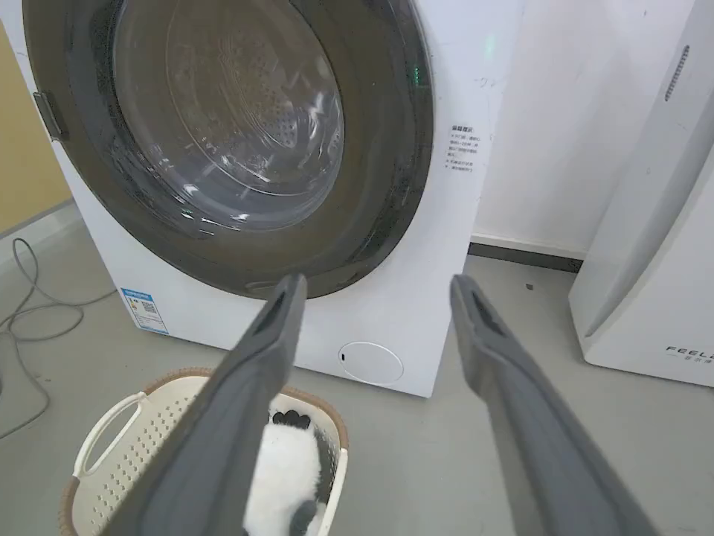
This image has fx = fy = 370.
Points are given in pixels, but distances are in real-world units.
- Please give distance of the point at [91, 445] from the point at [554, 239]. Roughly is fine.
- 998 mm.
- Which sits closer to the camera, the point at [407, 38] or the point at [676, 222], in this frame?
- The point at [407, 38].
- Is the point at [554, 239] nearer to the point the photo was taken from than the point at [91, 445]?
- No.
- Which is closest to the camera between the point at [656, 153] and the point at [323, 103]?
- The point at [323, 103].
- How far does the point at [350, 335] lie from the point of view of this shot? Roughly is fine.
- 592 mm.
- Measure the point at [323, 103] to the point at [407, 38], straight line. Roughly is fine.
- 145 mm.
